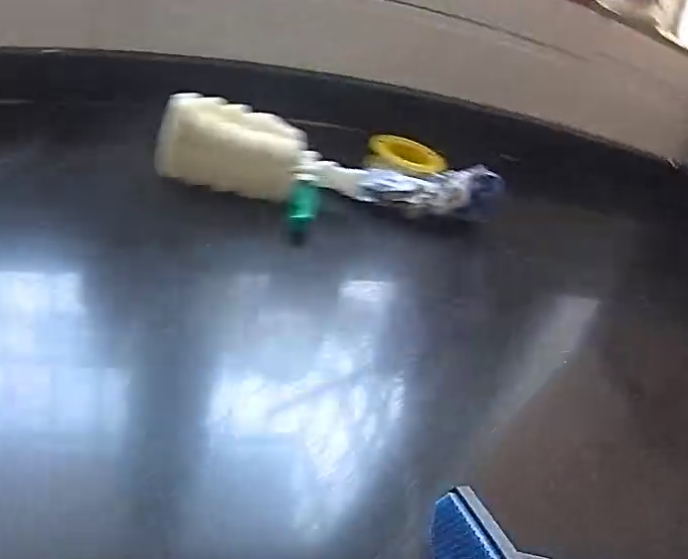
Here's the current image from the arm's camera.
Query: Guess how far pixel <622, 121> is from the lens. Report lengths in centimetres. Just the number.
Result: 61
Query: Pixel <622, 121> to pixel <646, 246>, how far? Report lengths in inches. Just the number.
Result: 6
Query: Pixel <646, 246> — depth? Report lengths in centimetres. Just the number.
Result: 53
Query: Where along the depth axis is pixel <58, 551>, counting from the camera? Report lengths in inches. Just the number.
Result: 7
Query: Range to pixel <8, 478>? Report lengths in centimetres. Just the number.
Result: 18
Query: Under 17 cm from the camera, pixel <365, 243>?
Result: no
